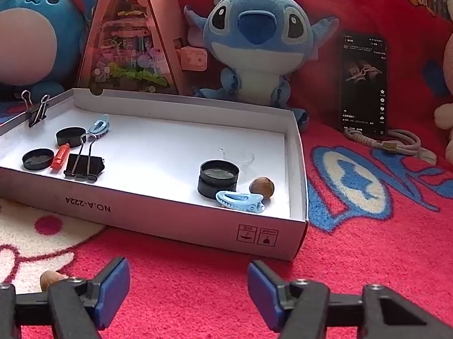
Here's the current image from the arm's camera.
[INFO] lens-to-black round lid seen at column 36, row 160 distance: 0.307 meters
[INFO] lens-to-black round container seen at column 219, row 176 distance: 0.280 meters
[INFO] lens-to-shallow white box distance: 0.372 meters
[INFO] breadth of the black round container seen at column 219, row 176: 0.032 meters
